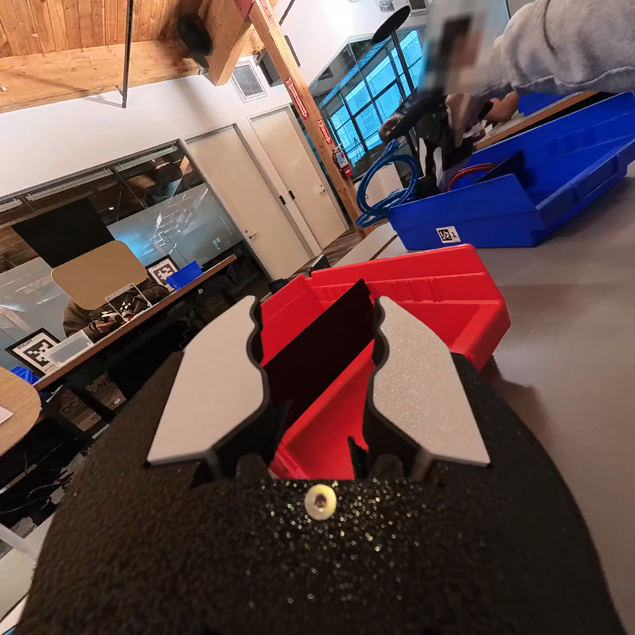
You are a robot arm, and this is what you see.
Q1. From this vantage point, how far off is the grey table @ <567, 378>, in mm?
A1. 192

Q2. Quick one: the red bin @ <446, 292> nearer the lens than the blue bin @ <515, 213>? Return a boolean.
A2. true

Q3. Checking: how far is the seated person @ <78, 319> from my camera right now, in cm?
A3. 181.6

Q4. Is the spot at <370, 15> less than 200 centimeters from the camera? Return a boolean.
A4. false

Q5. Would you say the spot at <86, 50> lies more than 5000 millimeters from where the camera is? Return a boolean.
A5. false

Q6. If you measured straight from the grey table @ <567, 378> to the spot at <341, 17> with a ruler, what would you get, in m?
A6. 5.546

